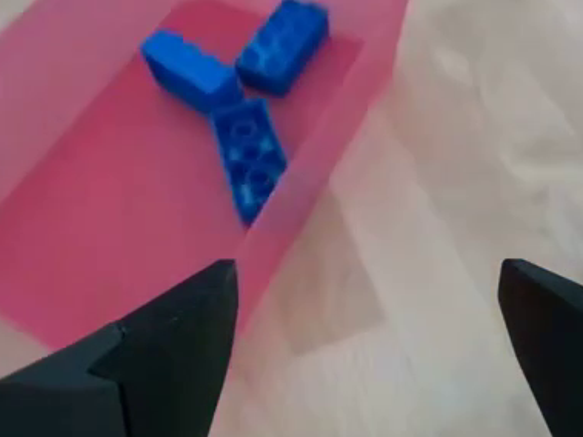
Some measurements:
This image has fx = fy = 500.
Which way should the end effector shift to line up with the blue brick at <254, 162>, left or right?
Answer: Hmm, left.
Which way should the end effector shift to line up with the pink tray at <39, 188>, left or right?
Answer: Hmm, left.
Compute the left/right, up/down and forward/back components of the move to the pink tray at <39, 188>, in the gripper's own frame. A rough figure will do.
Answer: It's 17 cm to the left, 4 cm down and 17 cm forward.
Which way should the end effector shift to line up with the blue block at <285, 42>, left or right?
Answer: Hmm, left.
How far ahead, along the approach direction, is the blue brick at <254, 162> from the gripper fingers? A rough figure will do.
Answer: 15 cm ahead.
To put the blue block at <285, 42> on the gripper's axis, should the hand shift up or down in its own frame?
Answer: You'd move up.
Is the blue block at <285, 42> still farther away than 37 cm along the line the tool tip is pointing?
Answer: No.
